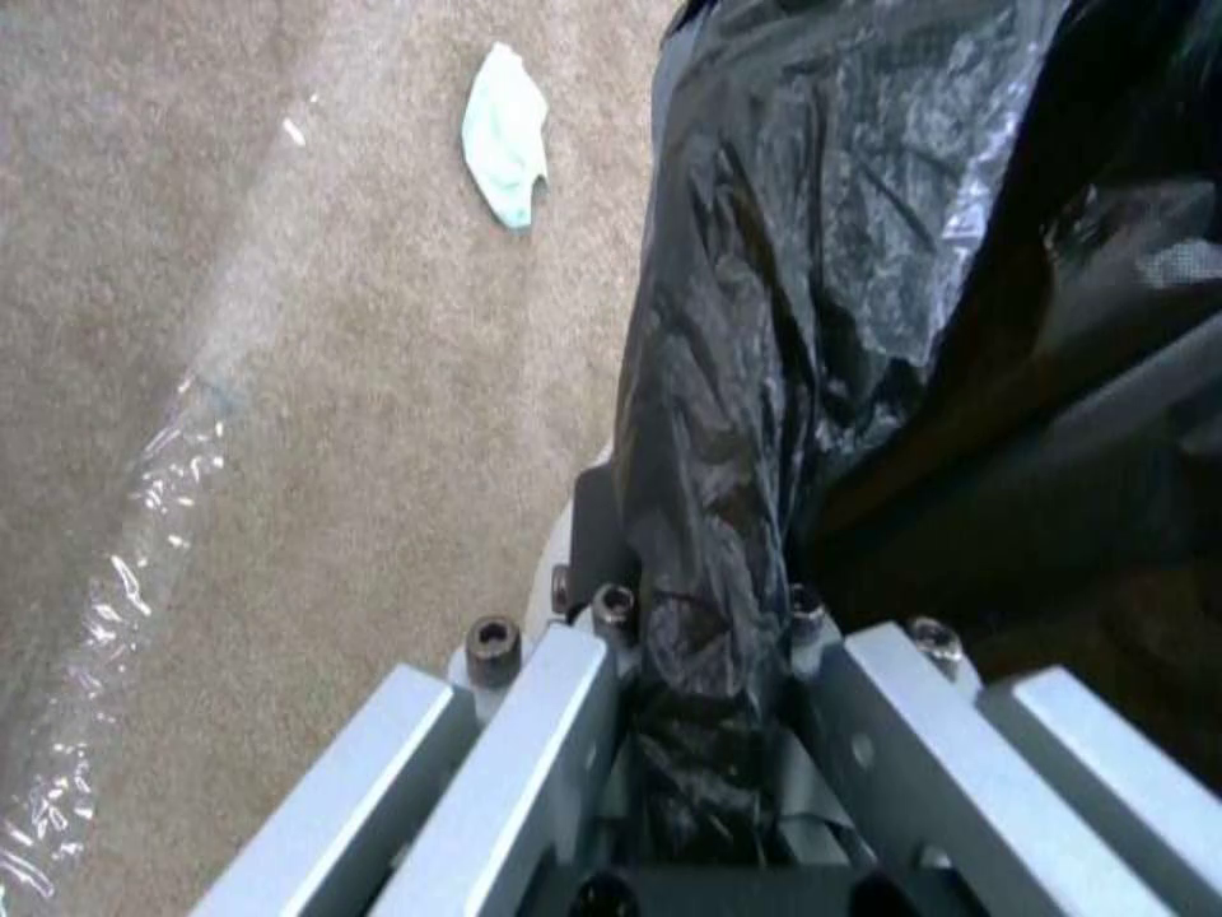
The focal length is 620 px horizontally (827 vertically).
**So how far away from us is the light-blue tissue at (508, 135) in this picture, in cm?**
Roughly 52 cm from the viewpoint.

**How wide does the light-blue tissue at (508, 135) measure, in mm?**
Just about 72 mm.

